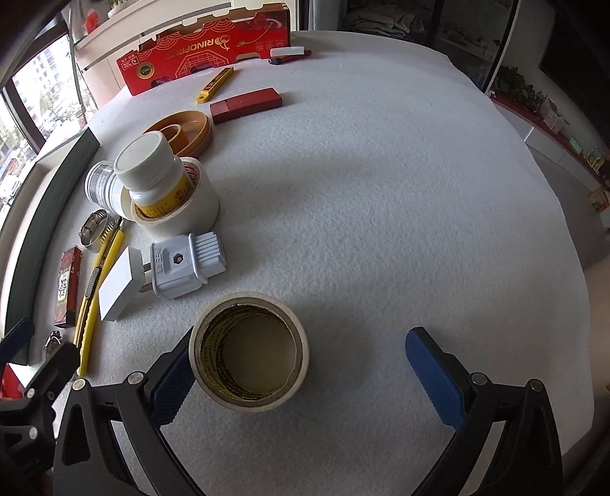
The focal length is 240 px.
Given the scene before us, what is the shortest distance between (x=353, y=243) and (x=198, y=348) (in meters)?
0.097

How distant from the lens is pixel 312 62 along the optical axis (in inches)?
9.80

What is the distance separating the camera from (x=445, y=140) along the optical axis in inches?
6.99

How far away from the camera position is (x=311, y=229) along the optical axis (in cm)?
13.5

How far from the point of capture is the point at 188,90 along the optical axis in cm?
22.6

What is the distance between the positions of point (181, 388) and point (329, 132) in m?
0.198

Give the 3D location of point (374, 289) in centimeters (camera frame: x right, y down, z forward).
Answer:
(3.6, 1.5, 12.1)

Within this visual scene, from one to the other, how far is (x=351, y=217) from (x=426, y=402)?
4.53 inches

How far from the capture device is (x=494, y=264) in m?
0.128

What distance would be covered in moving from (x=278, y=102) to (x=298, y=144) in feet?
0.218

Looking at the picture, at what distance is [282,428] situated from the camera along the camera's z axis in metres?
0.093

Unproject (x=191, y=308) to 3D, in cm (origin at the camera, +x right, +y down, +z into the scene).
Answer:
(-6.3, 2.6, 11.6)

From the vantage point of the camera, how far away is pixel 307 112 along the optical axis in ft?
0.609

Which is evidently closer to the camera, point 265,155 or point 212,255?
point 212,255

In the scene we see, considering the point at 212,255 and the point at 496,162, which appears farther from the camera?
the point at 496,162

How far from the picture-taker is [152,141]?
0.085 m

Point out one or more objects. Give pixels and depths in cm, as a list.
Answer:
- masking tape roll (249, 351): 10.7 cm
